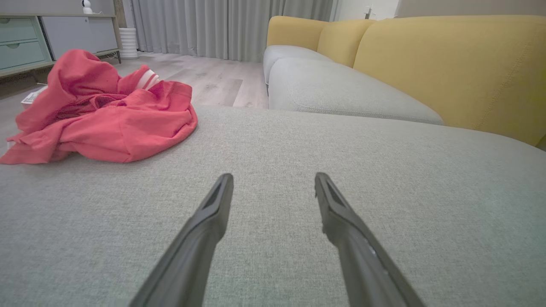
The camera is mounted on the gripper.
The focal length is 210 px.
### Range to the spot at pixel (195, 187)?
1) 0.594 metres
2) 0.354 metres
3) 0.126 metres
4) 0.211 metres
4

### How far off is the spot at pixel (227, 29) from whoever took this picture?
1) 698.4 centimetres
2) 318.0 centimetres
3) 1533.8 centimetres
2

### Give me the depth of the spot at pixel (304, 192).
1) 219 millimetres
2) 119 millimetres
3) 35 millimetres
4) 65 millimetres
1

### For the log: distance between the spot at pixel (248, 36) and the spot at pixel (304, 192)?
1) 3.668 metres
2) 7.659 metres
1

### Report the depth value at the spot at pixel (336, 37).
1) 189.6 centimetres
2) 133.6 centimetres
1

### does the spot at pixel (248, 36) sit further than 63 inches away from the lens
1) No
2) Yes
2

